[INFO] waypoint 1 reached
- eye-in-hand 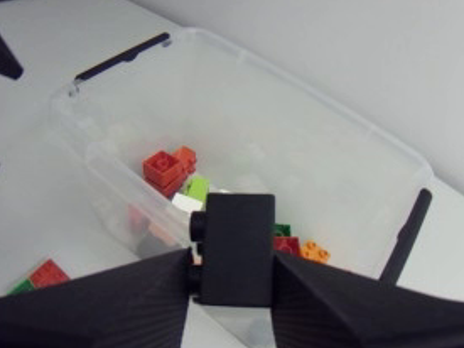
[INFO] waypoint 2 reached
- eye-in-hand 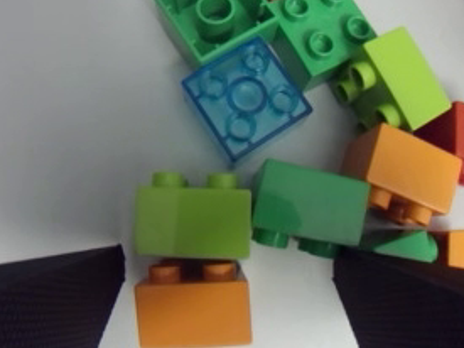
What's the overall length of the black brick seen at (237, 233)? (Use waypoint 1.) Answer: About 3.0cm.
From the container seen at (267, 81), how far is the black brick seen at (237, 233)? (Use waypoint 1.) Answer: Straight line: 27.5cm.
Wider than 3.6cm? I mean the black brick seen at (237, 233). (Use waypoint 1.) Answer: no
